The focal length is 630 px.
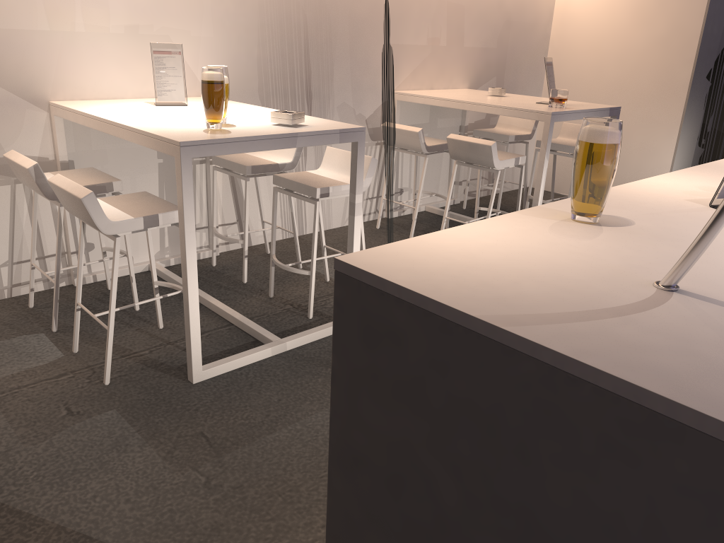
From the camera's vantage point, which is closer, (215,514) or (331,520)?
(331,520)

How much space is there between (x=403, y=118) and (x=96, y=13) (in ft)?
8.67

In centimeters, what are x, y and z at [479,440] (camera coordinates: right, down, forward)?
(20, 28, 105)

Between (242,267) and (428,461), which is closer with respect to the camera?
(428,461)

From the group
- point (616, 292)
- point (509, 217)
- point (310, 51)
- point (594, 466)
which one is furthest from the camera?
point (310, 51)

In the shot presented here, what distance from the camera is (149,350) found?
311 cm

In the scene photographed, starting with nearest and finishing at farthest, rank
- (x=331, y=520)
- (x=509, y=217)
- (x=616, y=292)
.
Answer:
(x=616, y=292)
(x=331, y=520)
(x=509, y=217)

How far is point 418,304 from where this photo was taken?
3.57 feet

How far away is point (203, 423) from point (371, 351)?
1.57 metres

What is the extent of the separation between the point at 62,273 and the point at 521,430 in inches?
137

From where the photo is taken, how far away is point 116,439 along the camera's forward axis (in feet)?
7.99

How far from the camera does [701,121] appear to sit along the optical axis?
6040 millimetres

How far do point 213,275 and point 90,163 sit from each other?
1.00m

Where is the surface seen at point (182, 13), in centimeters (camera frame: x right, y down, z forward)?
(-110, -158, 383)

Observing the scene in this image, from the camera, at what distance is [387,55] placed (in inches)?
152

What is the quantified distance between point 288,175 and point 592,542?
289 cm

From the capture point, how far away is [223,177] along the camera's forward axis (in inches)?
171

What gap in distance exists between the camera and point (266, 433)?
99.0 inches

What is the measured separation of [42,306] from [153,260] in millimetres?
853

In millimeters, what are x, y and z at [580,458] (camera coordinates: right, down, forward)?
(317, 272, 911)

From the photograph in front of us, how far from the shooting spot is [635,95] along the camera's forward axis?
6007 millimetres

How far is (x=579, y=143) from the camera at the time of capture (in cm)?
151
